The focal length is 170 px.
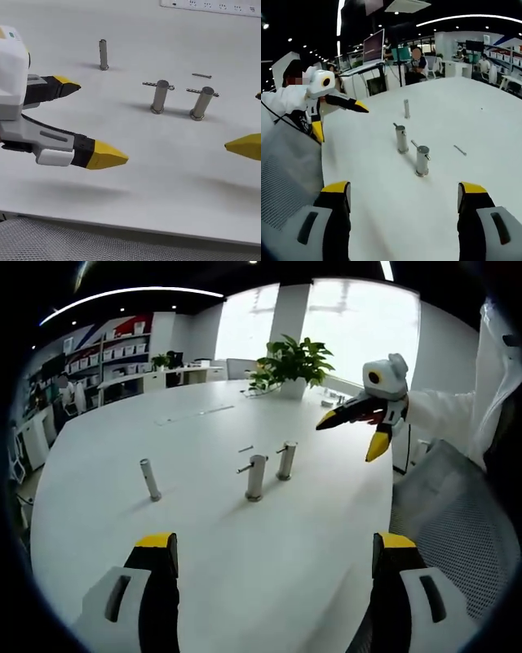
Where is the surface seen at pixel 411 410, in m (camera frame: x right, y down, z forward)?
(0.261, -0.093, 0.237)

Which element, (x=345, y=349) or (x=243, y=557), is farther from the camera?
(x=345, y=349)

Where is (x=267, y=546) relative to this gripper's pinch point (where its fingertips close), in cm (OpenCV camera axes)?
(-0.9, 4.1, 6.7)

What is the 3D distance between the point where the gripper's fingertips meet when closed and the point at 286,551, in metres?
0.080

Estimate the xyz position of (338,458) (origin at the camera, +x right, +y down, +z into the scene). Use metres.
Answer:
(0.156, -0.006, 0.391)

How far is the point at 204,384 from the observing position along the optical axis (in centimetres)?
99.6

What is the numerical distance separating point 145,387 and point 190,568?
9.460 ft

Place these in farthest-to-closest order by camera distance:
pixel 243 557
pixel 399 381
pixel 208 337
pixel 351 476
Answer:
pixel 208 337 → pixel 351 476 → pixel 399 381 → pixel 243 557

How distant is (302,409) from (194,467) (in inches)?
22.03

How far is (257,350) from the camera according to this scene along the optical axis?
9.361 feet

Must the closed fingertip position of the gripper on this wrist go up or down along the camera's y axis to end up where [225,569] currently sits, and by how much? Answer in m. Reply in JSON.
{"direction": "down", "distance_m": 0.054}

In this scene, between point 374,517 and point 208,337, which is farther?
point 208,337

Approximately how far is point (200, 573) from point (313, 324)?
298.1 cm

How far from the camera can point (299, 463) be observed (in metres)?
0.346

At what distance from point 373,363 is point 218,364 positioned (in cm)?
415.8

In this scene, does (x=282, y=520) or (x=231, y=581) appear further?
(x=282, y=520)

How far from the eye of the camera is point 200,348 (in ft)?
12.398

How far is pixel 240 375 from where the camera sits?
1.601 metres

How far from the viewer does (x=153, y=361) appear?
7.266 ft

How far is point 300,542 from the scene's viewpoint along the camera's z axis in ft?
0.632

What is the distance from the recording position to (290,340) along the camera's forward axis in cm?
74.9

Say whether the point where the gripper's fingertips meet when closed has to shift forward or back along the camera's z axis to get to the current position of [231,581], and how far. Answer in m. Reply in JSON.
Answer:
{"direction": "forward", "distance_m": 0.023}

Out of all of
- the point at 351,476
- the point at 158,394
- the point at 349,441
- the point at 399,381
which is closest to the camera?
the point at 399,381

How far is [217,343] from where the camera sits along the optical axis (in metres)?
3.384

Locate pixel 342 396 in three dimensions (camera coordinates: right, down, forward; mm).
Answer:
(454, -413, 1007)

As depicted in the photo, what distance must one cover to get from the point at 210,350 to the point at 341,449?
4563 millimetres

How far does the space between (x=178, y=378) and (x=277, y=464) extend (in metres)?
3.883
